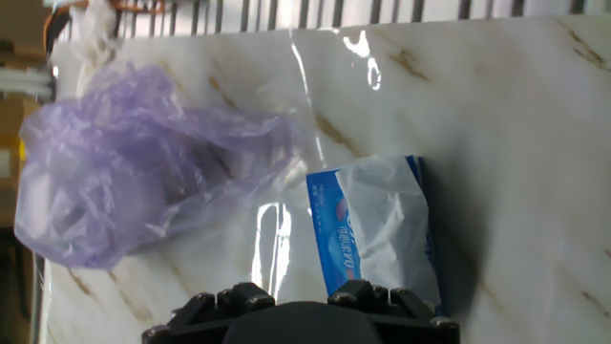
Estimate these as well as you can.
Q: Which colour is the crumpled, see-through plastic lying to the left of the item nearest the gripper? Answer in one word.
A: purple
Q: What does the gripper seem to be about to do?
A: pick up the blue and white packet
Q: Out of the spot at (265, 81) and the spot at (396, 55), which one is the farther away?
A: The spot at (265, 81)
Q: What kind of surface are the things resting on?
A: a shiny white marble-patterned surface
Q: distance the spot at (94, 280) and the packet located at (371, 229)
A: 50.2 cm
